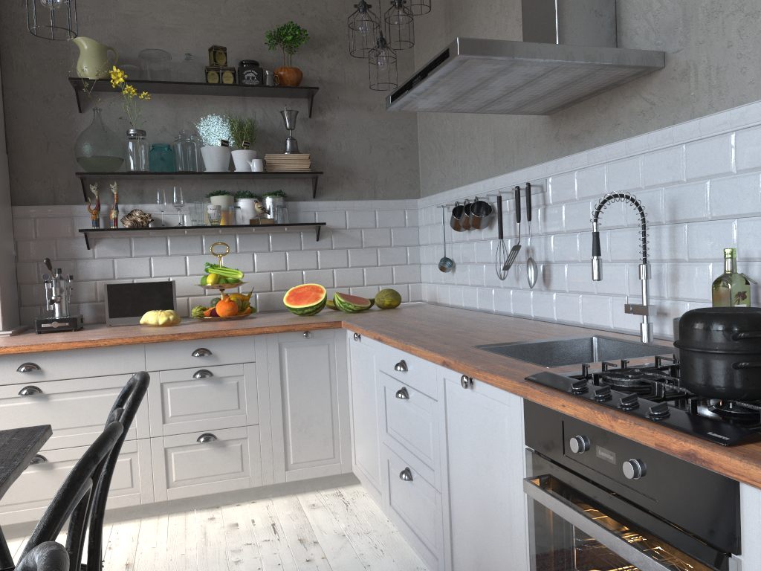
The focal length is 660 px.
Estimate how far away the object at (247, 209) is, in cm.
387.3
